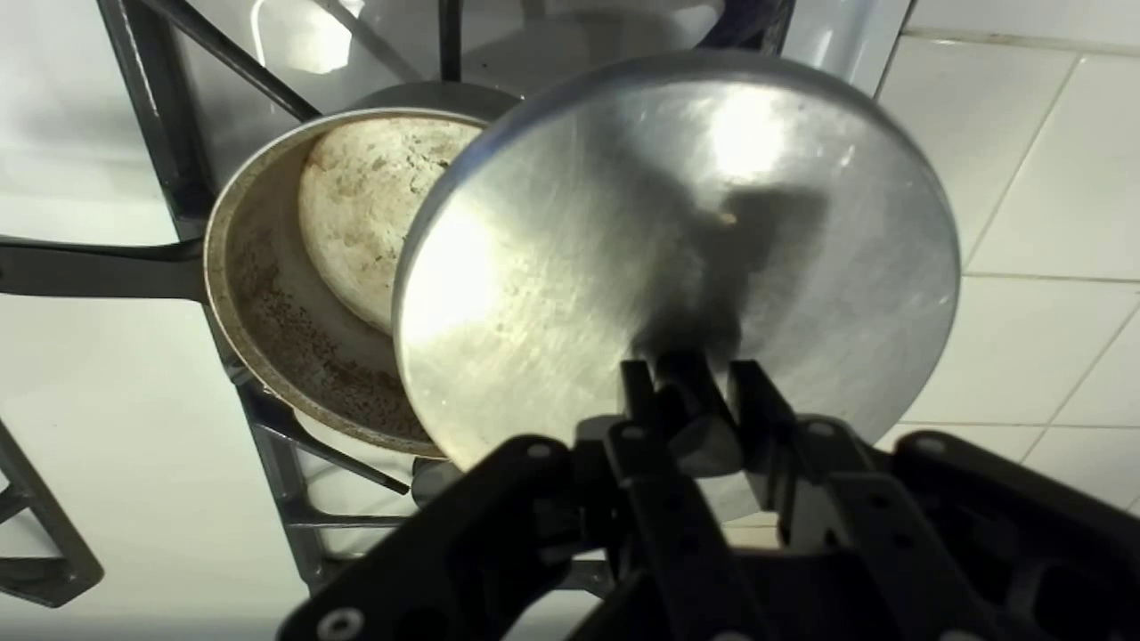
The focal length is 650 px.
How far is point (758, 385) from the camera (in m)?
0.151
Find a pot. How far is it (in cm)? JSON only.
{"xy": [285, 347], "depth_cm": 26.9}
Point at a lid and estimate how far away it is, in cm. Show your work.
Position in the image: (571, 293)
Edge pixels: (398, 272), (957, 235)
Size in pixels = √((957 - 398)² + (272 - 235)²) = 560 px
True size ≈ 13.4 cm
Depth = focal length × true size / size in pixels = 650 × 13.4 / 560 = 15.6 cm
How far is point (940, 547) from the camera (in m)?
0.088
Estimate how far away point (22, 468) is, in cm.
41.4
